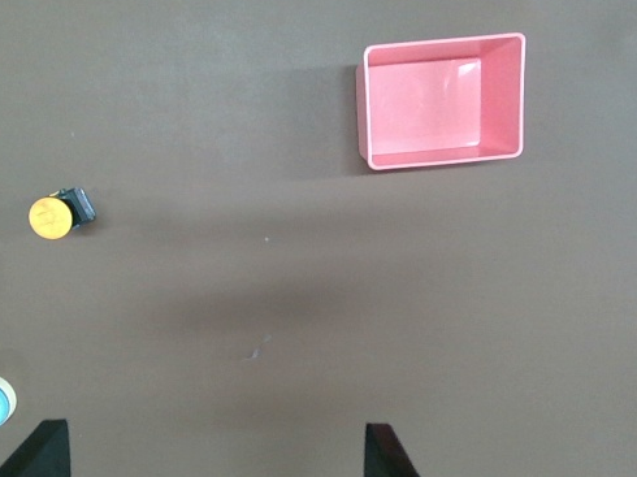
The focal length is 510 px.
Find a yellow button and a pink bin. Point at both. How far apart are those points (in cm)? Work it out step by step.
Yellow button: pixel (55, 216), depth ≈ 45.8 cm
Pink bin: pixel (442, 102), depth ≈ 51.9 cm
Offset in the image plane ≈ 39.6 cm
Depth offset = 51.9 - 45.8 = 6.1 cm
Straight-line distance = sqrt(offset in the image plane^2 + depth offset^2) = sqrt(39.6^2 + 6.1^2) = 40.1 cm
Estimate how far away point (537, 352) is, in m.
0.584
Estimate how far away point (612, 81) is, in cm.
51.8
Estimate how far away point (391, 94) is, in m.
0.516
